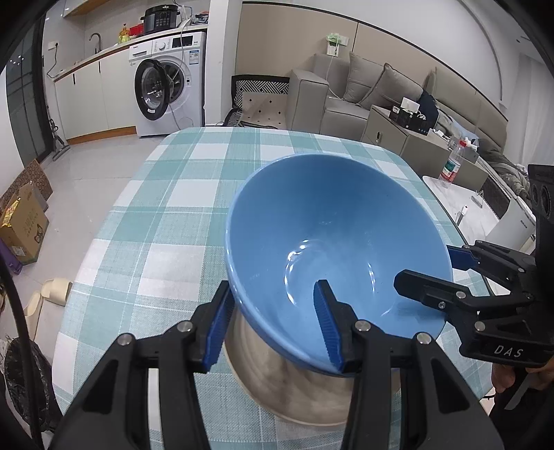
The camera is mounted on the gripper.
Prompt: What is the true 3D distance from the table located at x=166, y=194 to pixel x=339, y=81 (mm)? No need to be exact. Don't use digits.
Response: One thousand eight hundred forty-five millimetres.

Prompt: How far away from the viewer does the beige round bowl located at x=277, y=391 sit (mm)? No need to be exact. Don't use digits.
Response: One hundred thirty-nine millimetres.

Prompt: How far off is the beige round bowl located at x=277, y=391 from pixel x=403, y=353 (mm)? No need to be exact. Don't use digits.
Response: One hundred twenty-five millimetres.

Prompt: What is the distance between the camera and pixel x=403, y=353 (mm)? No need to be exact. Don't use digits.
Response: Sixty-one millimetres.

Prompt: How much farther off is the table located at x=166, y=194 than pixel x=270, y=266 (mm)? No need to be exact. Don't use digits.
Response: One hundred fifty-seven millimetres.

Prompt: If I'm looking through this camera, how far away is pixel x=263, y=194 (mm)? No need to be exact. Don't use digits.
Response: One hundred fifty-one millimetres.

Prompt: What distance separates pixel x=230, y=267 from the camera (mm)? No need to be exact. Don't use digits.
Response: One hundred millimetres.

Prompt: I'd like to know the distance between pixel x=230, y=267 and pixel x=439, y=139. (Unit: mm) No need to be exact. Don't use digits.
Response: One thousand two hundred thirty-three millimetres.

